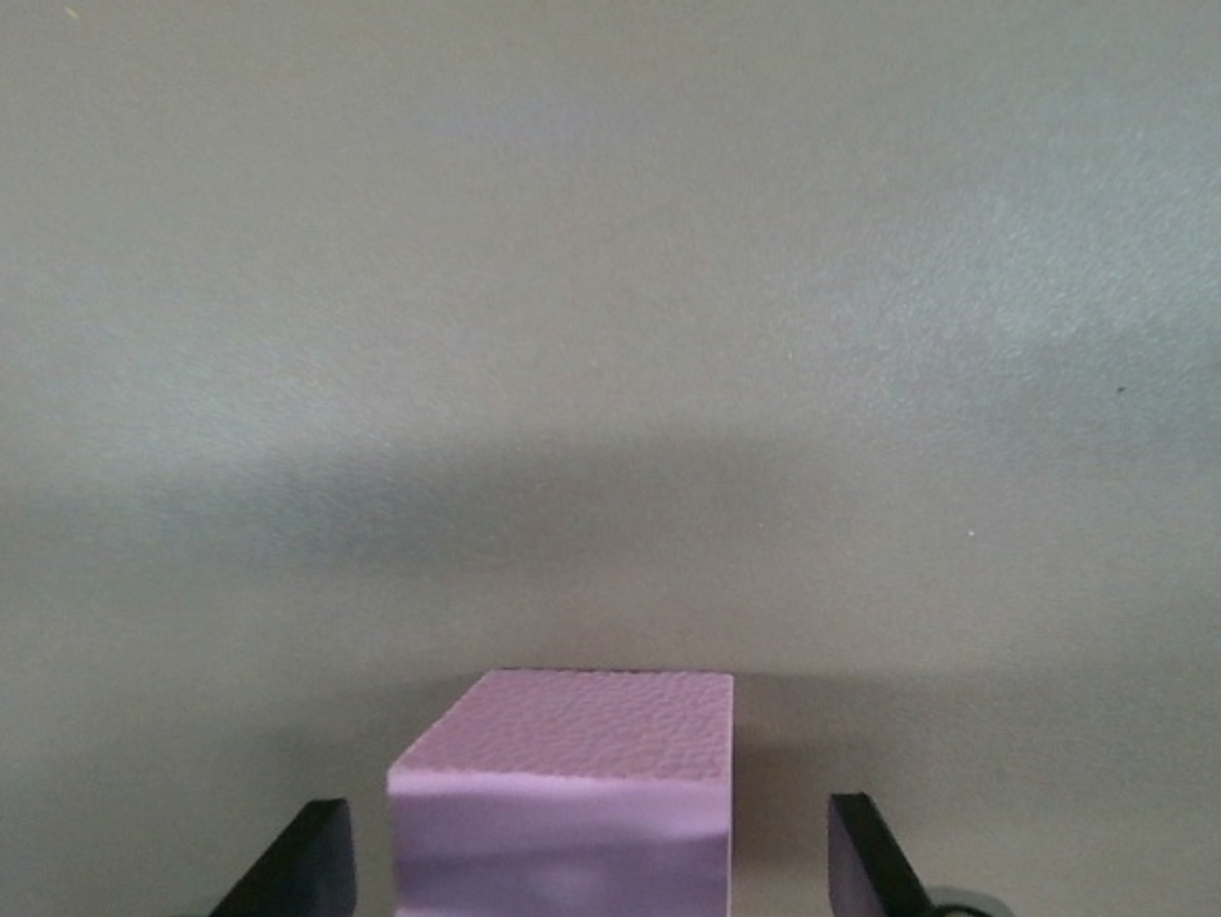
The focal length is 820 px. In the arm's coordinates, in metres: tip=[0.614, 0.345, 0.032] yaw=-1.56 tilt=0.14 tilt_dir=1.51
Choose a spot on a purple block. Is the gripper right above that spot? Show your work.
Purple block: at (565, 801)
Going straight down, the gripper lands at: (593, 808)
Offset right in the picture ~ 0.002 m
Offset up in the picture ~ 0.017 m
Picture right, in the arm's axes = (cos(yaw), sin(yaw)) = (cos(-1.56), sin(-1.56)) = (0.011, -1.000)
Picture up, in the arm's axes = (-sin(yaw), cos(yaw)) = (1.000, 0.011)
Move = offset right * picture right + offset up * picture up = 0.002 * (0.011, -1.000) + 0.017 * (1.000, 0.011) = (0.017, -0.002) m
Goal = tip + move = (0.614, 0.345) + (0.017, -0.002) = (0.631, 0.343) m
Length of the move = sqrt(0.017**2 + (-0.002)**2) = 0.017 m
Lined up (within 0.02 m)? 0.017 < 0.02, so yes
